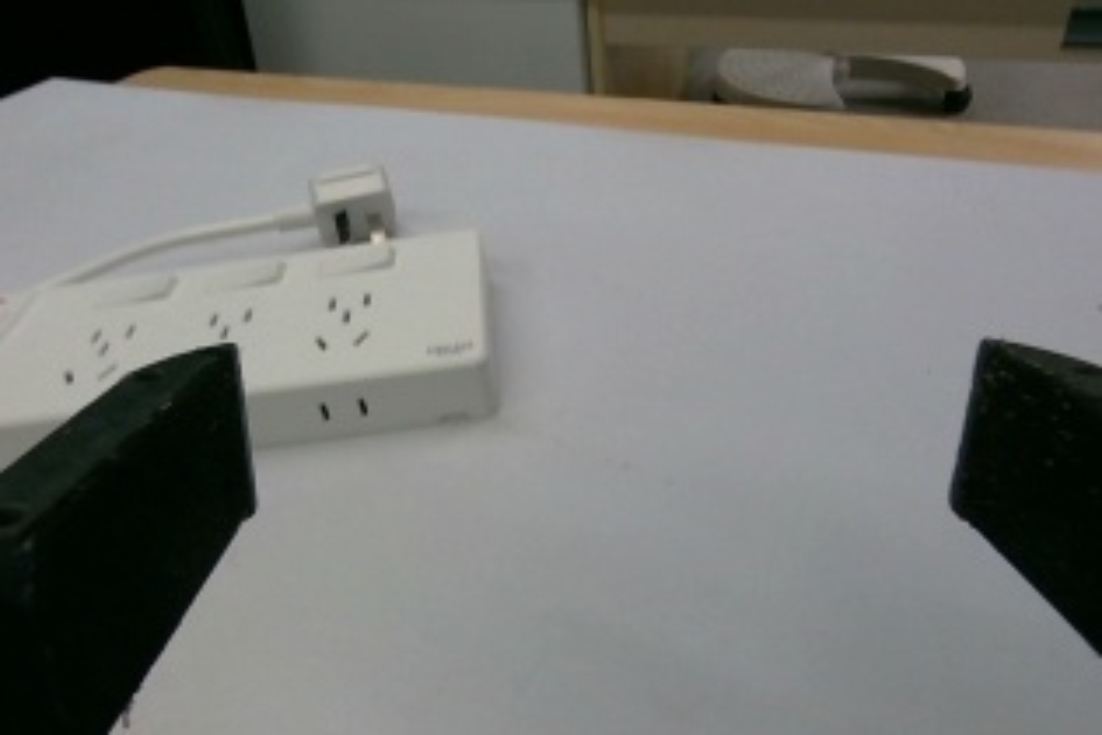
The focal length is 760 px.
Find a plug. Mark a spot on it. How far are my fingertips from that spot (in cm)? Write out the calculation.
Where the fingertips would meet: pixel (594, 362), depth ≈ 11.2 cm
Plug: pixel (351, 204), depth ≈ 33.8 cm
Forward = object depth − fingertip depth = 33.8 − 11.2 = 22.6 cm
Right of the fingertips ≈ -9.0 cm
Down from the fingertips ≈ -5.7 cm
Distance = √(forward² + right² + down²) = √(22.6² + (-9.0)² + (-5.7)²) = 25.0 cm
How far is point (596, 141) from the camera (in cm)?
43.0
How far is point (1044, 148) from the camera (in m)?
0.401
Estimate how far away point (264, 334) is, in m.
0.265
